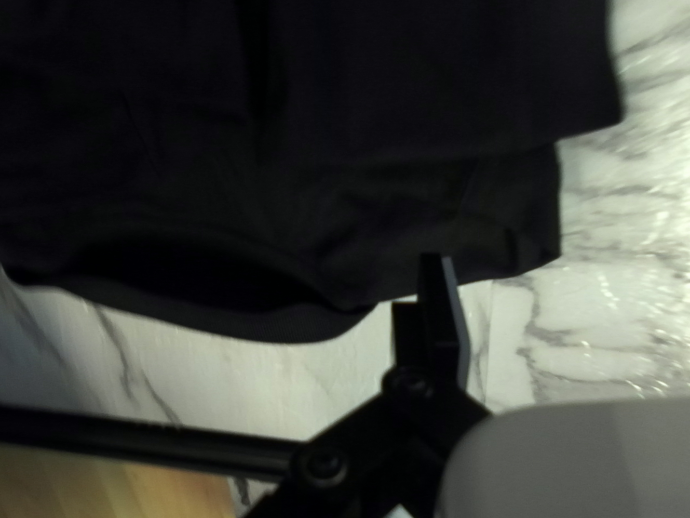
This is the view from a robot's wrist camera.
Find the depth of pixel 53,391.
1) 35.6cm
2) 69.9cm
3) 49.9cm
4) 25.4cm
1)
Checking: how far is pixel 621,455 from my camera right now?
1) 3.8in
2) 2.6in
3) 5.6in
2)
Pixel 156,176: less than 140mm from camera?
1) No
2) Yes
1)
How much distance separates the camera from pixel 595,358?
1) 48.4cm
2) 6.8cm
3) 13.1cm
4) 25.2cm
4)
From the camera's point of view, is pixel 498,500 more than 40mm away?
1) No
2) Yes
2)
